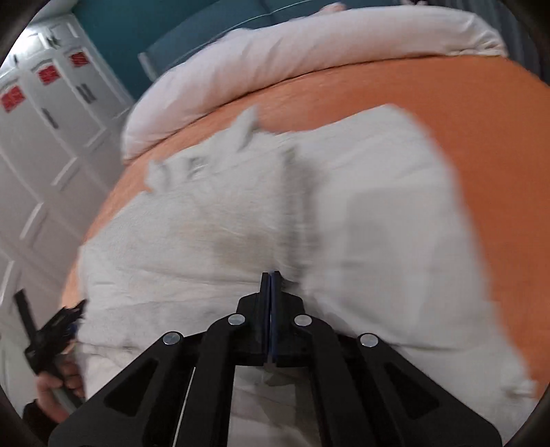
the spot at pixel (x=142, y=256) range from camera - 185 millimetres
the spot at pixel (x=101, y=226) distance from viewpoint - 459 millimetres
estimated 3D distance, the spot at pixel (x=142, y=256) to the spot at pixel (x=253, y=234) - 130 millimetres
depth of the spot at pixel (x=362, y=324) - 89 millimetres
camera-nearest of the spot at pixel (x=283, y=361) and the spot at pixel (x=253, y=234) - the spot at pixel (x=283, y=361)
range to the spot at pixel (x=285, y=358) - 64 millimetres
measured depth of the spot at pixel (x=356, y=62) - 408 millimetres
